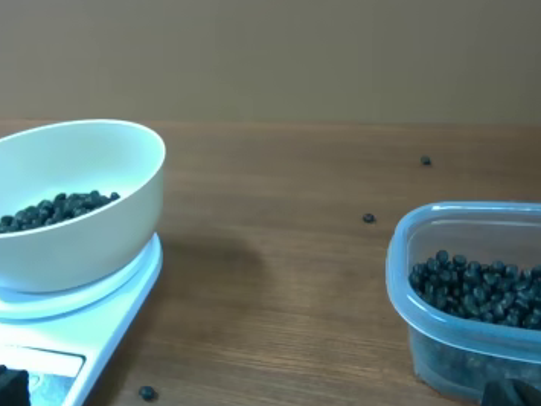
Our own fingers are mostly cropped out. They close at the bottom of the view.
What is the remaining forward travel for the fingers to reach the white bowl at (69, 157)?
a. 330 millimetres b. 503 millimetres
a.
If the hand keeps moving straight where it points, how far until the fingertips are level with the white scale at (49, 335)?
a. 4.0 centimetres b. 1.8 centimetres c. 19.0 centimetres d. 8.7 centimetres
c.
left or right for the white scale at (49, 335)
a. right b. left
b.
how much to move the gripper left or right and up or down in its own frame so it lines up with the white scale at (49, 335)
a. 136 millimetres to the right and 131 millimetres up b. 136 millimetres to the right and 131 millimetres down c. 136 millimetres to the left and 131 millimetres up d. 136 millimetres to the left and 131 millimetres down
d.
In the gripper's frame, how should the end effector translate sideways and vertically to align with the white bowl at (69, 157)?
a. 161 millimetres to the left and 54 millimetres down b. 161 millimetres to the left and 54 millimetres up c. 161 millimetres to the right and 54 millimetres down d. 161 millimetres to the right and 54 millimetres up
a.
